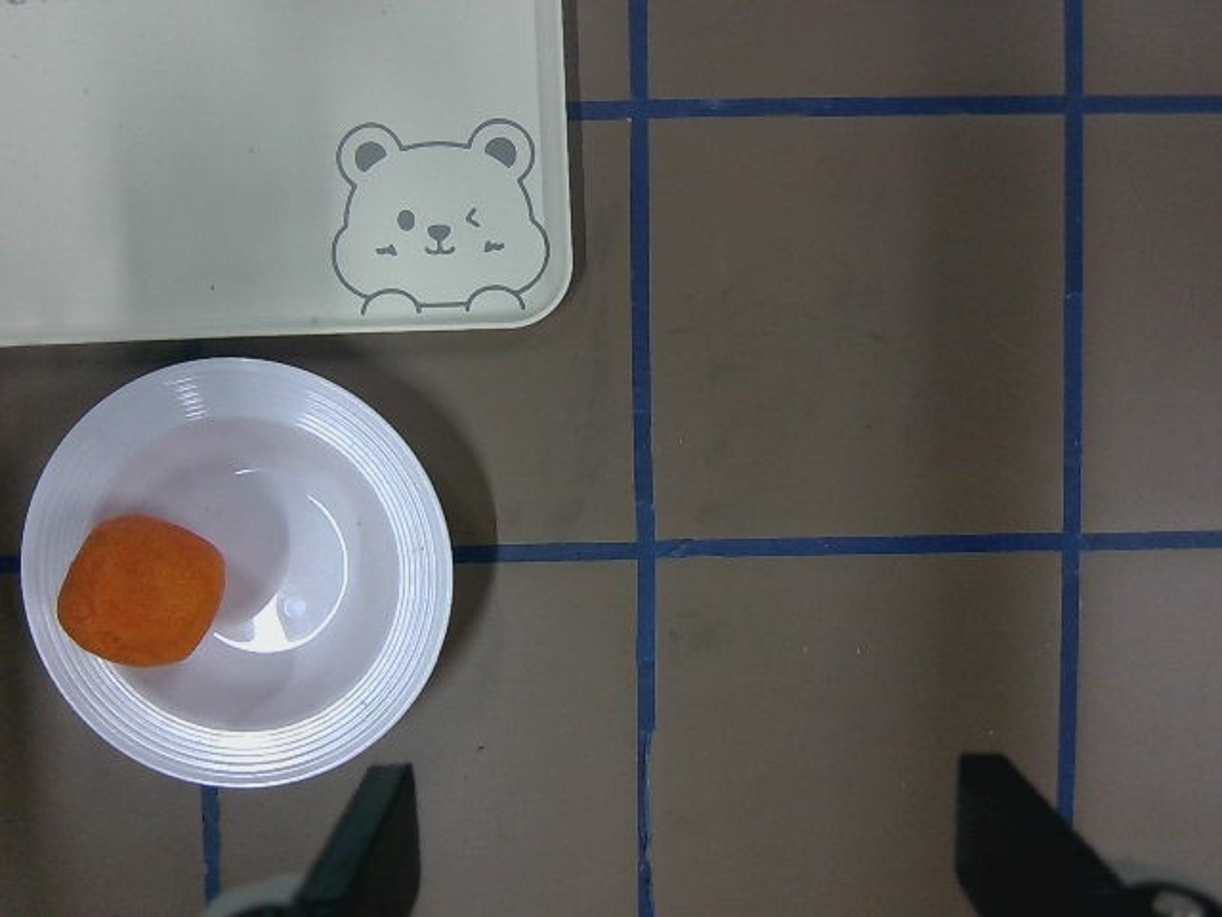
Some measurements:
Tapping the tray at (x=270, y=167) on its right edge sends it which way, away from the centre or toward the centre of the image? away from the centre
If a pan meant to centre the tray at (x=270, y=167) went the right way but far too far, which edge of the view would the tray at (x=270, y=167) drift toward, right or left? right
